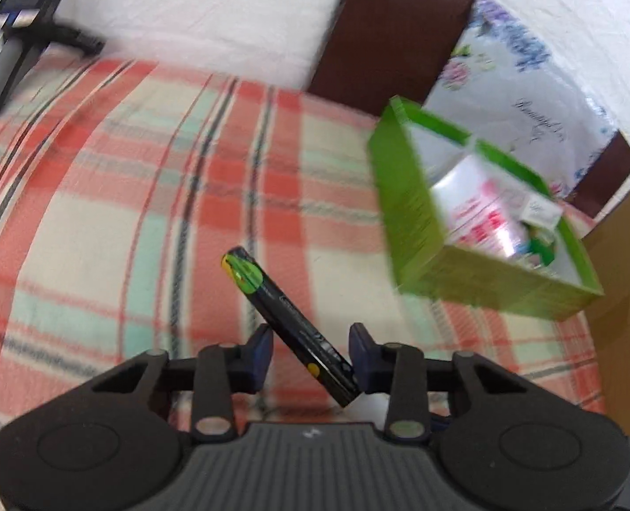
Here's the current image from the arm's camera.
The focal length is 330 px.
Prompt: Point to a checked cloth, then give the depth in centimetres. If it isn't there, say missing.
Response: [97, 217], 19 cm

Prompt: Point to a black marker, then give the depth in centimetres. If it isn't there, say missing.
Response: [289, 323], 13 cm

